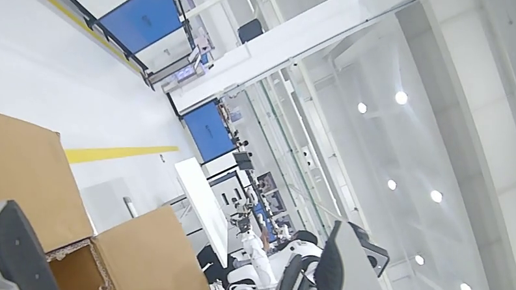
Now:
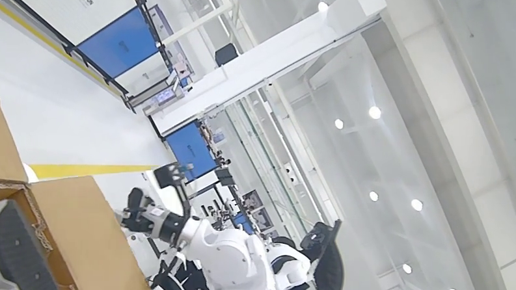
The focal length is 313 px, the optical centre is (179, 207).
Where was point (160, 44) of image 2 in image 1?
[184, 19]
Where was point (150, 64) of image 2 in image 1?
[172, 39]
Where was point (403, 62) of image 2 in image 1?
[437, 47]
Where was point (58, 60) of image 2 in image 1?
[79, 34]
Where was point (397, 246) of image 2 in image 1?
[411, 237]
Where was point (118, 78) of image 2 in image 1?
[139, 53]
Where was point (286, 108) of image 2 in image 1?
[309, 90]
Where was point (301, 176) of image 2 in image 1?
[318, 160]
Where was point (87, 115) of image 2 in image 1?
[107, 94]
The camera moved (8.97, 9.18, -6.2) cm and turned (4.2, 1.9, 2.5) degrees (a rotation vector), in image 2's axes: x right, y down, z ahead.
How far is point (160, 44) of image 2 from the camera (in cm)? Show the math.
Match in image 1: (184, 19)
Lens distortion: small
Corrected for the turn = (184, 19) rotated by (-4.2, -1.9, -2.5) degrees = (166, 49)
Shift in x = 166 - 160 = 6 px, too small to triangulate
Estimated depth ~ 460.2 cm
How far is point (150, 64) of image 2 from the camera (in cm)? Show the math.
Match in image 1: (172, 39)
Lens distortion: small
Corrected for the turn = (172, 39) rotated by (-4.2, -1.9, -2.5) degrees = (155, 68)
Shift in x = 155 - 150 = 5 px, too small to triangulate
Estimated depth ~ 509.7 cm
